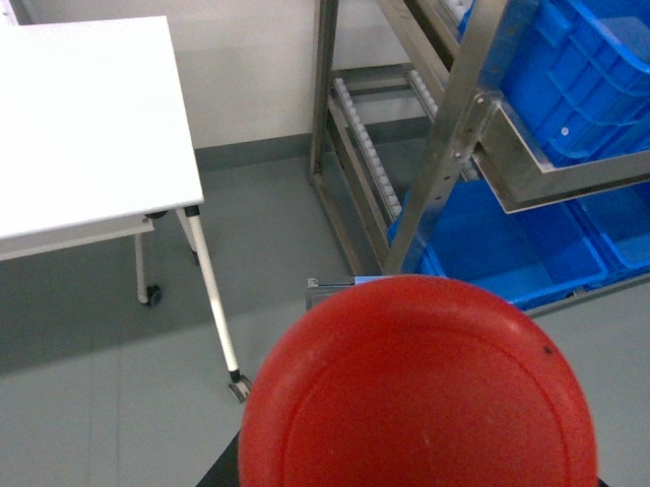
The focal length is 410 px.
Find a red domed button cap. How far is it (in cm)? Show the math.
Position in the image: (418, 390)
Edge pixels: (255, 380), (577, 380)
Size in the image = 577 - 255 = 322 px
Real size ≈ 5.5 cm
Depth = focal length · real size / size in the image = 410 · 5.5 / 322 = 7.0 cm
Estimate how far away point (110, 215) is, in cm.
50.7
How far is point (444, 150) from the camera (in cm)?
64.8
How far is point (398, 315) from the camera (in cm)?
6.9
